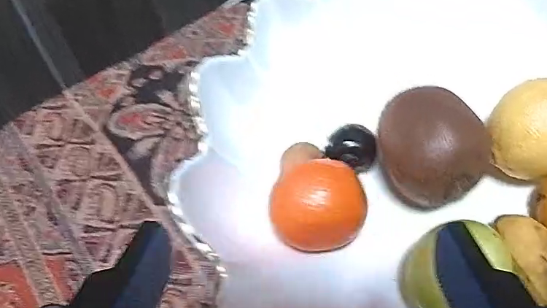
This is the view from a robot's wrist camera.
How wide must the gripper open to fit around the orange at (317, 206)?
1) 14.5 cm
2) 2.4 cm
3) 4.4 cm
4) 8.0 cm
3

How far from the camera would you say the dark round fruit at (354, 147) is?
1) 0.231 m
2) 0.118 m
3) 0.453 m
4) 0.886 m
1

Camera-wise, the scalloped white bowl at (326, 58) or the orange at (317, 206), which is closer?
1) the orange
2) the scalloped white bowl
1

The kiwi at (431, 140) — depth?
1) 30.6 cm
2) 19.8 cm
2

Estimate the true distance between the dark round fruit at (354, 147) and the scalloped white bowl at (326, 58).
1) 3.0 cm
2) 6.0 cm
2

